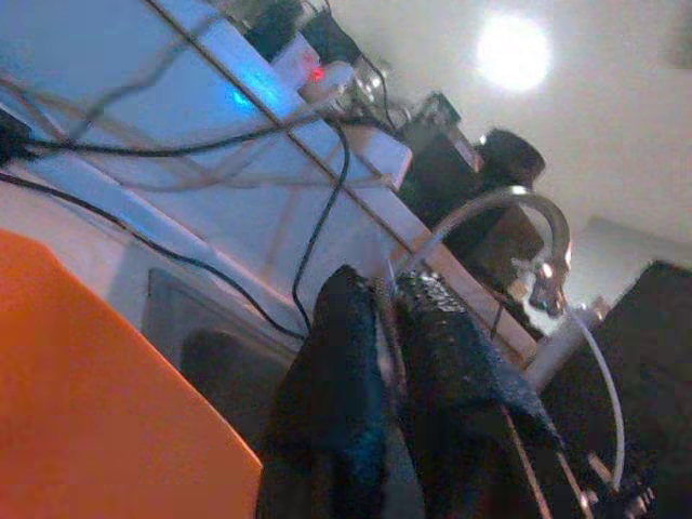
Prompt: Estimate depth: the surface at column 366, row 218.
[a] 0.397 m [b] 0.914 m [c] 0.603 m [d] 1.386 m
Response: c

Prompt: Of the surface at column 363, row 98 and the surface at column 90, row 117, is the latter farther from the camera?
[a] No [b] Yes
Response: a

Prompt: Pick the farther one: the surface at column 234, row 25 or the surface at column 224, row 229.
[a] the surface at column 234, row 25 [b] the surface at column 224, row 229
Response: b

